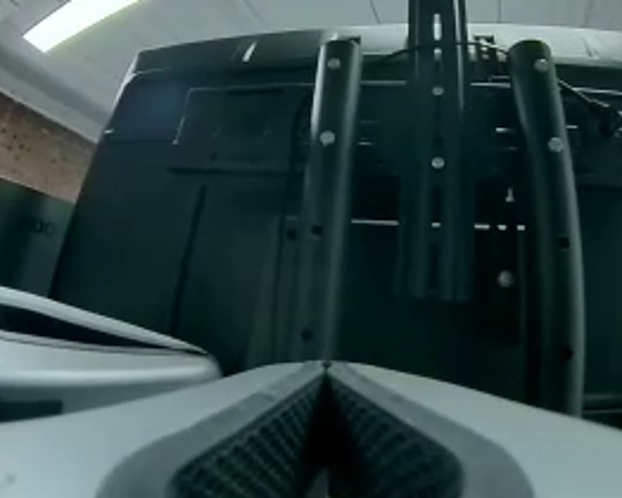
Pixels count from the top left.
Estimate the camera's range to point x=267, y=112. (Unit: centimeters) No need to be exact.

40 cm

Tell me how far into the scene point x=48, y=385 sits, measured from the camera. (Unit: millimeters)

80 mm

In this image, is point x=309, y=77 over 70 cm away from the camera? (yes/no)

No

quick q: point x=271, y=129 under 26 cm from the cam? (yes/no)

No

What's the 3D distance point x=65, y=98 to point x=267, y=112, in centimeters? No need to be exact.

363 cm

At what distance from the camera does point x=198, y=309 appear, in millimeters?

444 mm

